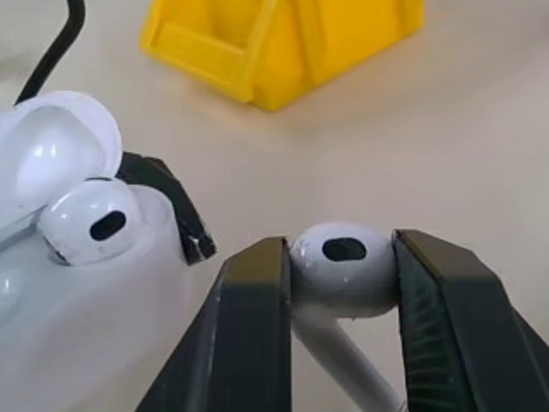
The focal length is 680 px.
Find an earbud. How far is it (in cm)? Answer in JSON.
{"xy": [89, 223], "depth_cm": 12.1}
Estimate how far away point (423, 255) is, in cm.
8.9
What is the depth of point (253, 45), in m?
0.382
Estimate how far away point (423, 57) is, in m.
0.450
